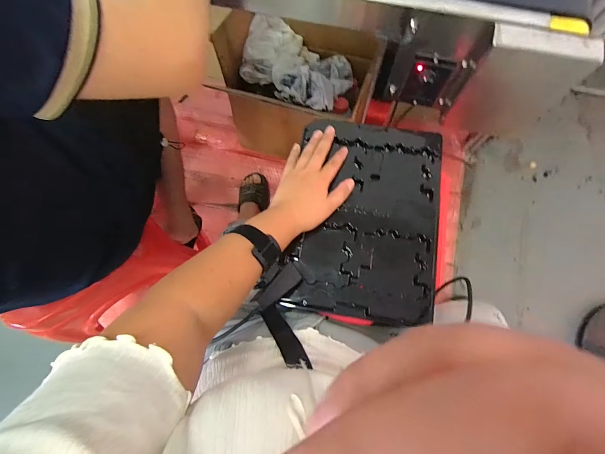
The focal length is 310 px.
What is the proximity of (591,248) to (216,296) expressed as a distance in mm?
1521

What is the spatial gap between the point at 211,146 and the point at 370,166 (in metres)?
0.846

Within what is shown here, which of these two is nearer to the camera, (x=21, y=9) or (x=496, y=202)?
(x=21, y=9)

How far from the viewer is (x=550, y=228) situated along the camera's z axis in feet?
4.215

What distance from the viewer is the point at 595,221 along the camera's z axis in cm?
119.8

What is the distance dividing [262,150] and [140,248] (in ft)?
1.909

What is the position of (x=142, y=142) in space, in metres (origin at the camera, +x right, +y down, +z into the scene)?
(-0.303, -0.160, 0.588)

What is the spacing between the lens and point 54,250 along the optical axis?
0.422 m

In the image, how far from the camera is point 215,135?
1155 mm

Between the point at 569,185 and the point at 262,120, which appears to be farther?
the point at 569,185

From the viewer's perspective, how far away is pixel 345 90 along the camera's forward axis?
926mm

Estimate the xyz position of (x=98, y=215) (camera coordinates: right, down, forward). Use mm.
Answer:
(-320, -18, 486)

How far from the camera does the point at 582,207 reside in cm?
121.9

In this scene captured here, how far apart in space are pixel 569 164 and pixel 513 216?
15.45 inches

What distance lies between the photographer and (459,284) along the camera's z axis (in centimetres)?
105.1

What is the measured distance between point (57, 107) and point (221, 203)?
2.830 feet

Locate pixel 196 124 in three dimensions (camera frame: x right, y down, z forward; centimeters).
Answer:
(-40.7, -39.1, 118.8)

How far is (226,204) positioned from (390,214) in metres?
0.802

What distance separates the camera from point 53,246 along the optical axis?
41.7 centimetres

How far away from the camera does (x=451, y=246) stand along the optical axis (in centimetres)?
109.0

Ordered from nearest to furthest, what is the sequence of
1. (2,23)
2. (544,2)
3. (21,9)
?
1. (2,23)
2. (21,9)
3. (544,2)

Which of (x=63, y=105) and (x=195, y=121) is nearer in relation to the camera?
(x=63, y=105)

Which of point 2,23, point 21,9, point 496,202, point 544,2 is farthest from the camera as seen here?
point 496,202
